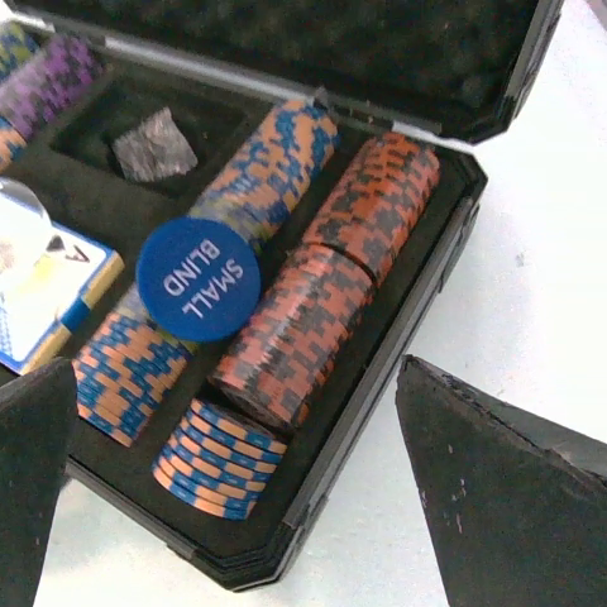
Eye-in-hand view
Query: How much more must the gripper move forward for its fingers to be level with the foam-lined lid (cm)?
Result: 16.8 cm
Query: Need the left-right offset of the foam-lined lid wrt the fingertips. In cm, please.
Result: 8.6 cm right
